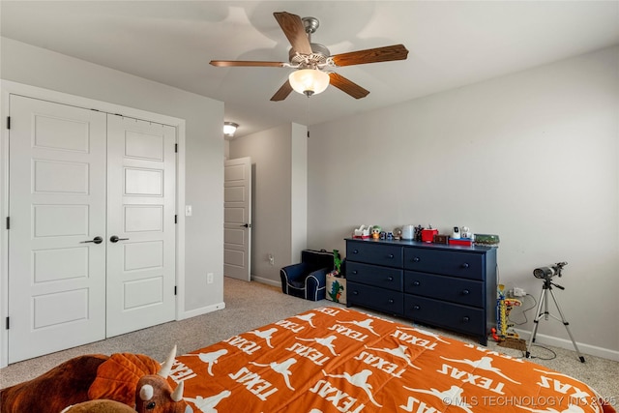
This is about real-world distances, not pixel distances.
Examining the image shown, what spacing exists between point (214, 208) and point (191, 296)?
1049 mm

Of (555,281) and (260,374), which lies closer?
(260,374)

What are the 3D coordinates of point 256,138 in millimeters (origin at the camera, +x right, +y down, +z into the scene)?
(-907, -1164, 5188)

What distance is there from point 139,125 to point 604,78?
4.23m

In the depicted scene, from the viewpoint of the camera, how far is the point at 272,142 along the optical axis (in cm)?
491

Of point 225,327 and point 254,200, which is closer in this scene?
point 225,327

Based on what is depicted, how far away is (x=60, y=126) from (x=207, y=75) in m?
1.35

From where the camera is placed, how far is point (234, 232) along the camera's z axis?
208 inches

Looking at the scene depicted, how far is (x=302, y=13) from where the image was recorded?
2039mm

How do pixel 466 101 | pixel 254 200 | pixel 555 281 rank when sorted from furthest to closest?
1. pixel 254 200
2. pixel 466 101
3. pixel 555 281

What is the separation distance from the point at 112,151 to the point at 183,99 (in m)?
0.96

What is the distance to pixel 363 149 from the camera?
4.14 metres

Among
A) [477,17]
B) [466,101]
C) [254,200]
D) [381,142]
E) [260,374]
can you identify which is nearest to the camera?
[260,374]

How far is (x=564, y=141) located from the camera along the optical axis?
2.68 metres

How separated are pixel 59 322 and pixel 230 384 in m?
2.38

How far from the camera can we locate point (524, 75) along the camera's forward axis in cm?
288

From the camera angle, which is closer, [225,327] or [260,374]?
[260,374]

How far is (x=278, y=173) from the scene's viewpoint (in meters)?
4.82

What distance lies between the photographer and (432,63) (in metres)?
2.73

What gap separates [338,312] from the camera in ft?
6.56

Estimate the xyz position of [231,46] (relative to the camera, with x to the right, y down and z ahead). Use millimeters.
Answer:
(-637, -1306, 2469)

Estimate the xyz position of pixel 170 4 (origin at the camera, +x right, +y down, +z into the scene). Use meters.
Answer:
(-0.91, -1.32, 1.97)

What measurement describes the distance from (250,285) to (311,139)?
2518mm
